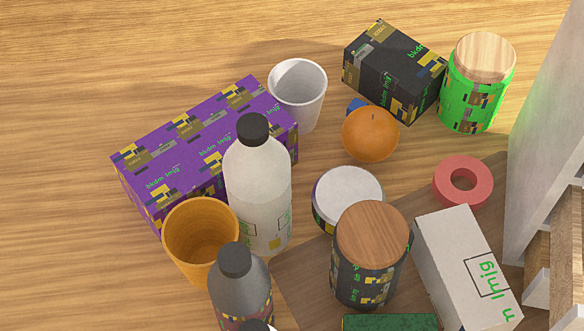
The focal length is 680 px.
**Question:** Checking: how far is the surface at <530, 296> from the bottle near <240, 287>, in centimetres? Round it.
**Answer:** 31

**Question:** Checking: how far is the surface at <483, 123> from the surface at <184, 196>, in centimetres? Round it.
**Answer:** 38

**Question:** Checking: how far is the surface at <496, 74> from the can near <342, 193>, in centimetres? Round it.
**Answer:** 22

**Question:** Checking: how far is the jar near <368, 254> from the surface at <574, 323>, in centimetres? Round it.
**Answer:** 19

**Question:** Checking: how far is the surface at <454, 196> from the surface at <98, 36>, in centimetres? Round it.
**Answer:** 140

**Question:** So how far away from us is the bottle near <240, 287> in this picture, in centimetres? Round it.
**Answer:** 60

